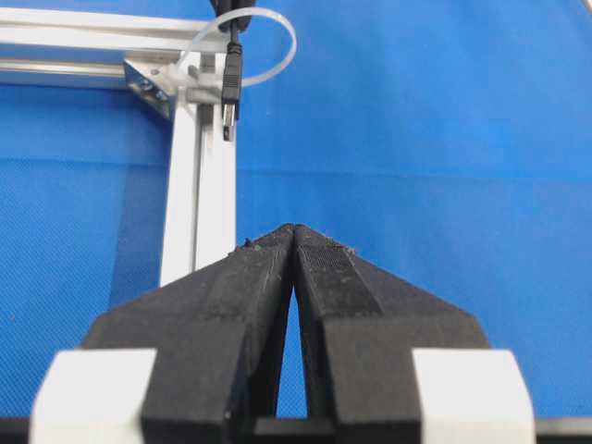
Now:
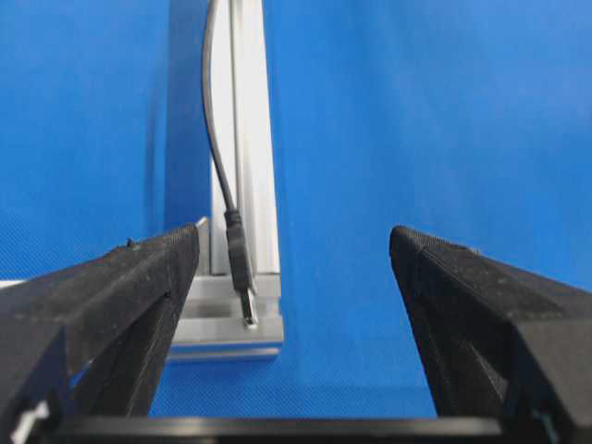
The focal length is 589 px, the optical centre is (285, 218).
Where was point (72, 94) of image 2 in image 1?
out of view
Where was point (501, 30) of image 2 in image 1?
[573, 259]
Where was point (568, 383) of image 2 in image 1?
on the gripper
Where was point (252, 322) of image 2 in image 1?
out of view
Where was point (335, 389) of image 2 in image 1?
out of view
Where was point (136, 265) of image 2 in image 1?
on the gripper
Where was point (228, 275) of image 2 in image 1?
out of view
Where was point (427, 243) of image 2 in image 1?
on the gripper
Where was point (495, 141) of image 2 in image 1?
out of view
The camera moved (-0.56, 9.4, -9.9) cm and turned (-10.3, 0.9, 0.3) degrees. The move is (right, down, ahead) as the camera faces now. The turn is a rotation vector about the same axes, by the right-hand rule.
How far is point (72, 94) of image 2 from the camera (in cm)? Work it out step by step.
In image 1: out of view, so can't triangulate
Depth ~ 32.2 cm
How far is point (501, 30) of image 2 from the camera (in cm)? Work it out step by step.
In image 1: (573, 259)
Lens distortion: small
Without the rotation = (573, 259) rotated by (10.3, -0.9, -0.3) degrees = (563, 151)
Shift in y = 151 - 30 = 121 px
Pixels from centre = 151 - 218 = -67 px
Depth = (focal length * move down - pixels from centre * move ahead) / shift = (589 * 9.4 - (-67) * (-9.9)) / 121 = (5536.6 - 663.3) / 121 = 4873.3 / 121 = 40.3 cm
